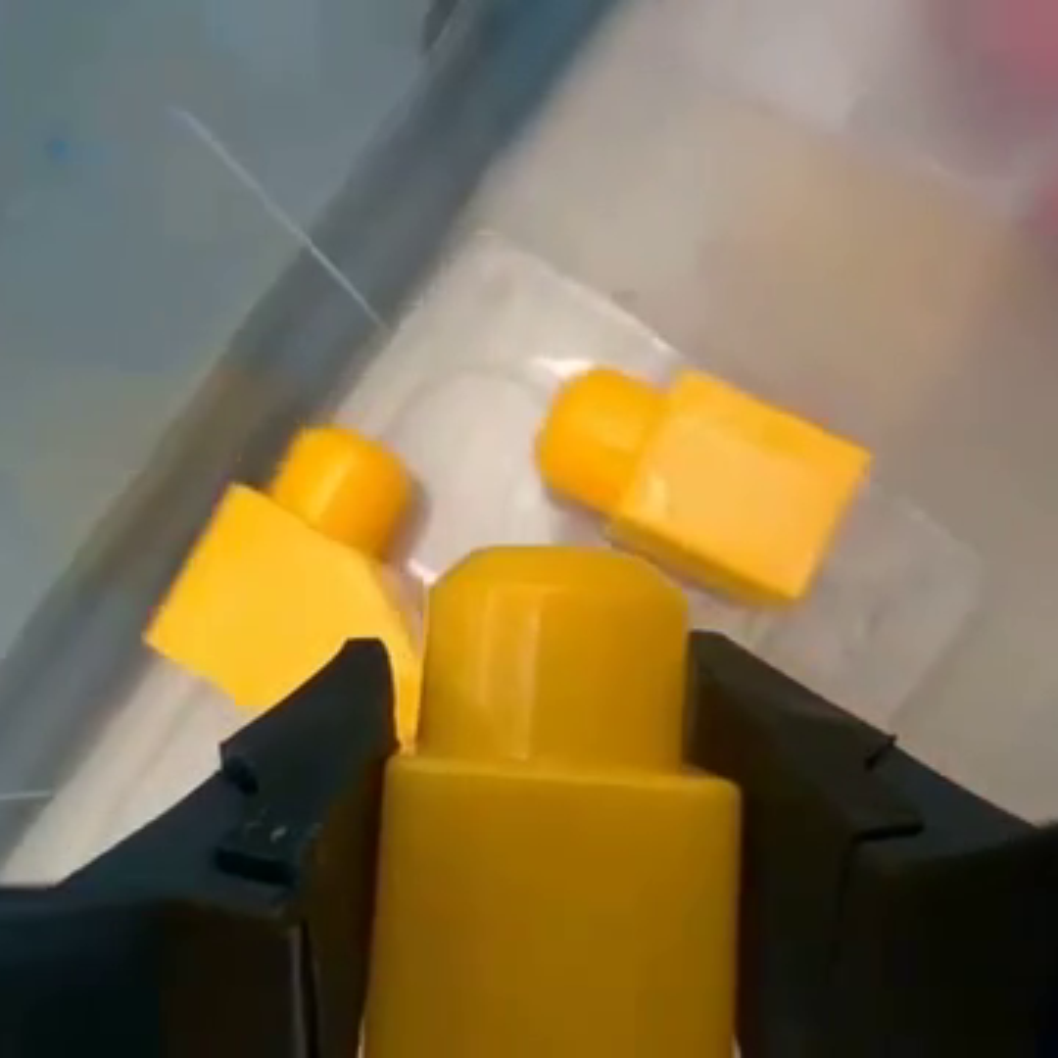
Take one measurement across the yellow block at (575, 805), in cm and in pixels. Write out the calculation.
Real size ≈ 2.8 cm
Endpoints: (385, 799), (734, 811)
Size in pixels = √((734 - 385)² + (811 - 799)²) = 349 px
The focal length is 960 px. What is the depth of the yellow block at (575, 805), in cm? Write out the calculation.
Depth = focal length × real size / size in pixels = 960 × 2.8 / 349 = 7.7 cm
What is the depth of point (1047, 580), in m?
0.191
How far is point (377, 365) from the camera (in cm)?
22.3
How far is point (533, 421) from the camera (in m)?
0.215
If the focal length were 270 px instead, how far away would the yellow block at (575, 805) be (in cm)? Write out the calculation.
Depth = focal length × real size / size in pixels = 270 × 2.8 / 349 = 2.2 cm
